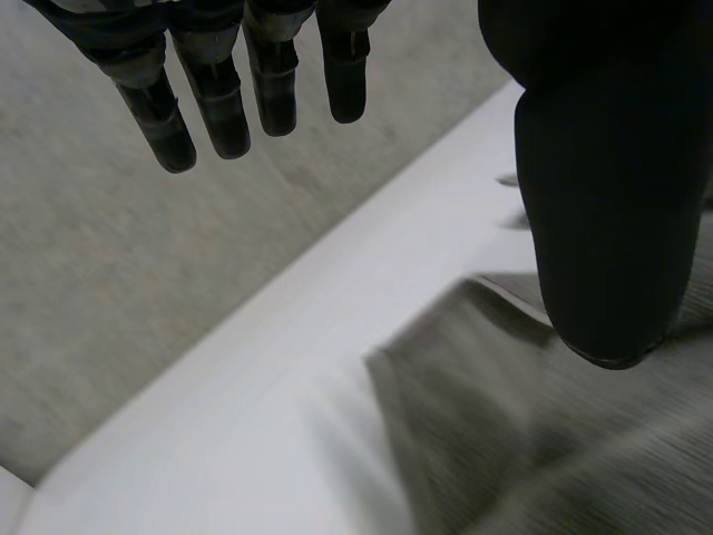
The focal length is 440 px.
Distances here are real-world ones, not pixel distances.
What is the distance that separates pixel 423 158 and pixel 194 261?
16.96 inches

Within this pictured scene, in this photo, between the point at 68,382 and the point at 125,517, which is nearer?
the point at 125,517

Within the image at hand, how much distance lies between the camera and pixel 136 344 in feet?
2.171

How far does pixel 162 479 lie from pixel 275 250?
0.394 m

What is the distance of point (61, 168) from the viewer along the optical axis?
23.31 inches

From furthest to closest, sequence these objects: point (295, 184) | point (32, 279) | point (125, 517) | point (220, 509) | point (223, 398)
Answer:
point (295, 184), point (32, 279), point (223, 398), point (125, 517), point (220, 509)

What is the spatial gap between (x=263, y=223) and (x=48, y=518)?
0.470 metres

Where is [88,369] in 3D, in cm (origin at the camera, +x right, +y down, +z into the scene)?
(-39.7, 14.5, 64.0)

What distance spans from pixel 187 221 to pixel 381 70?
41.6 centimetres

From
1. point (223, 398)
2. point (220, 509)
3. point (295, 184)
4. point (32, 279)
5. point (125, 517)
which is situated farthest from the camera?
point (295, 184)

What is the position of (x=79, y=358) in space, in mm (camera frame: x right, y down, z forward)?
(-406, 127, 634)

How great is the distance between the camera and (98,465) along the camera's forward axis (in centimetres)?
54.1

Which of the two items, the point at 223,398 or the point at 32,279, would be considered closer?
the point at 223,398

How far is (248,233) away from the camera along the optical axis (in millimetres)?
706

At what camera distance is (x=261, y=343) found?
53.6 centimetres

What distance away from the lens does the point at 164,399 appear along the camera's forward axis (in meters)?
0.584

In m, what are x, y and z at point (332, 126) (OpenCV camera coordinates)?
(-0.042, -0.244, 0.737)

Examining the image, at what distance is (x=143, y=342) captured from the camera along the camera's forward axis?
66.5 cm

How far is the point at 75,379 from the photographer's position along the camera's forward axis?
2.083 feet

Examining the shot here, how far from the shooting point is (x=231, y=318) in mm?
691

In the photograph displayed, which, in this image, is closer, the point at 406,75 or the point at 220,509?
the point at 220,509

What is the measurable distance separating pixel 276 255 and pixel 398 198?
0.222 m

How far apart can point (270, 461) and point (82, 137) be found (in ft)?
1.710
